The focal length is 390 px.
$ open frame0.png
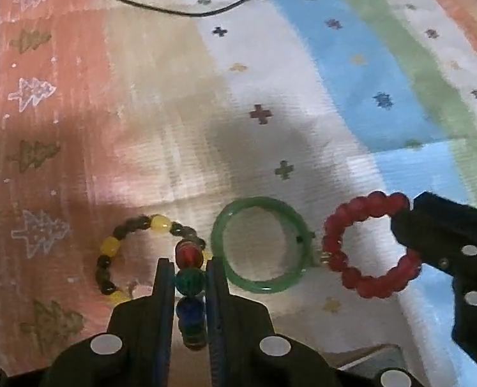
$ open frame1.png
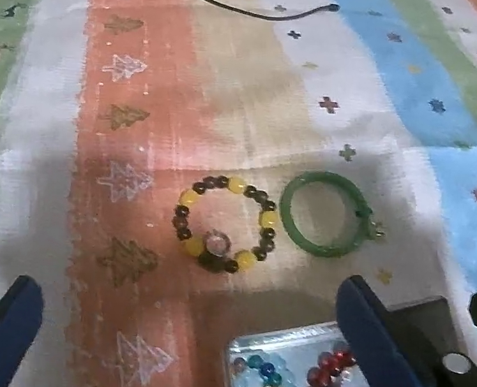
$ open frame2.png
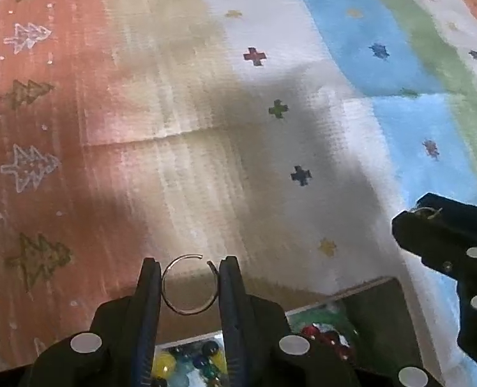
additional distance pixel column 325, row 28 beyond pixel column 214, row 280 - 12 cm.
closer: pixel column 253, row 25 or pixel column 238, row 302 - Pixel column 238, row 302.
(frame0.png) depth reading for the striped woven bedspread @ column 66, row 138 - 28 cm.
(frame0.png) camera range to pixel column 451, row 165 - 37 cm.
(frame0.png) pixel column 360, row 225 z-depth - 31 cm.
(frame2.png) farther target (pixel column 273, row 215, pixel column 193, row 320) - Pixel column 273, row 215.
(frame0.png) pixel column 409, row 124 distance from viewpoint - 37 cm.
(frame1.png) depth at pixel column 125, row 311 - 24 cm.
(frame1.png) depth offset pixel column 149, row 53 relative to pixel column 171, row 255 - 10 cm.
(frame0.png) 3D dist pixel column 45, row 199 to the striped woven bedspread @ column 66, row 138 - 5 cm.
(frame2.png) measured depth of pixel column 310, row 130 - 31 cm.
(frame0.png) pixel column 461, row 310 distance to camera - 11 cm.
